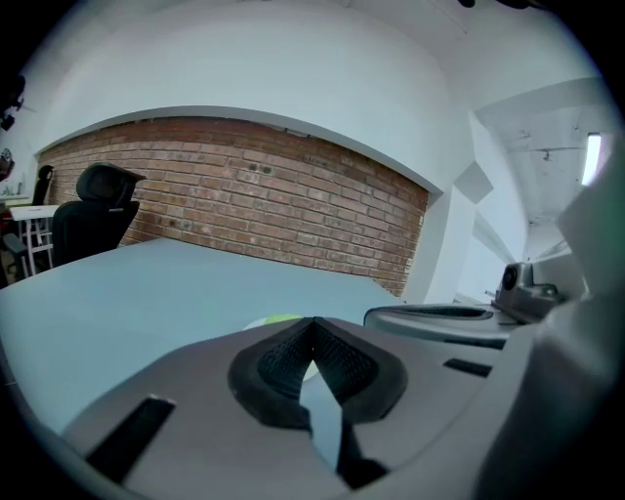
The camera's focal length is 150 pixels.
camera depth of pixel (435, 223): 78 centimetres
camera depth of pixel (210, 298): 30 centimetres
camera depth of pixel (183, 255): 47 centimetres
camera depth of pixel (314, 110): 51 centimetres
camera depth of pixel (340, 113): 53 centimetres
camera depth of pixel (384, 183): 77 centimetres
